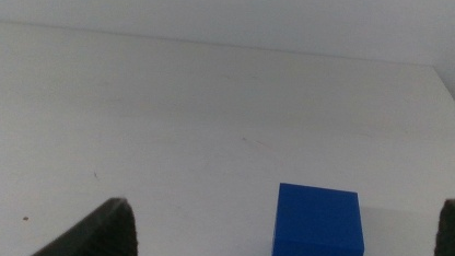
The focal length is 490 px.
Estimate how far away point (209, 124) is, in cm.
46.5
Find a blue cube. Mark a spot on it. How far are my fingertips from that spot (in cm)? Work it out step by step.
Where the fingertips would meet: at (285, 235), depth ~ 11.9 cm
Blue cube: at (317, 245), depth ~ 26.2 cm
Forward = object depth - fingertip depth = 26.2 - 11.9 = 14.3 cm
Right of the fingertips ~ 2.6 cm
Down from the fingertips ~ 4.4 cm
Straight-line distance = sqrt(forward**2 + right**2 + down**2) = sqrt(14.3**2 + 2.6**2 + 4.4**2) = 15.2 cm
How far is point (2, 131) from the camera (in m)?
0.424
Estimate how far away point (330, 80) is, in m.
0.584
